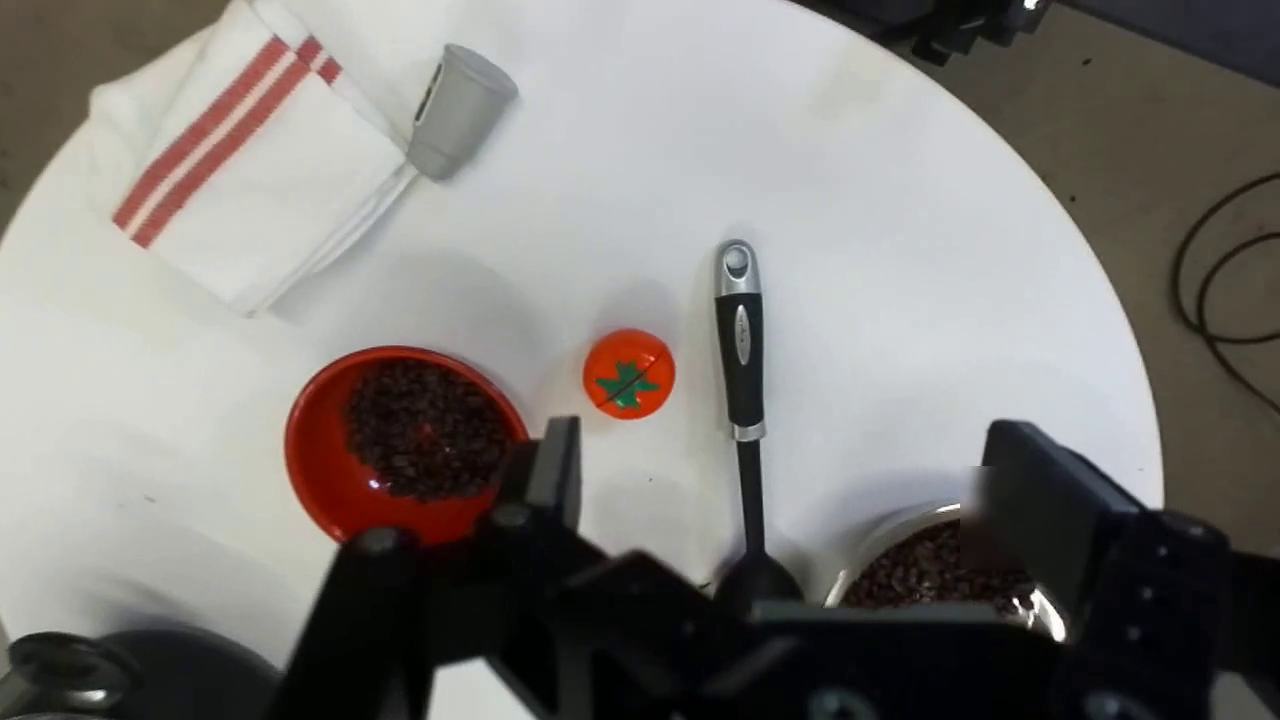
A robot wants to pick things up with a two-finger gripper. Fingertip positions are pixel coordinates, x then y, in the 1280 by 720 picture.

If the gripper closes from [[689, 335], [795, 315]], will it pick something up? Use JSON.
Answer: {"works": true}

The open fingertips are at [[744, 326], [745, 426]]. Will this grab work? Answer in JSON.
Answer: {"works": false, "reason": "finger_hits_object"}

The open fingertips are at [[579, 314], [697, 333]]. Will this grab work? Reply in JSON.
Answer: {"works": false, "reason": "slips"}

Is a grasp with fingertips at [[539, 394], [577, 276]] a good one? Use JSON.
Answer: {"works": false, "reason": "misses"}

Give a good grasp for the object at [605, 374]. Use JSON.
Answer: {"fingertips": [[573, 354], [689, 374]]}

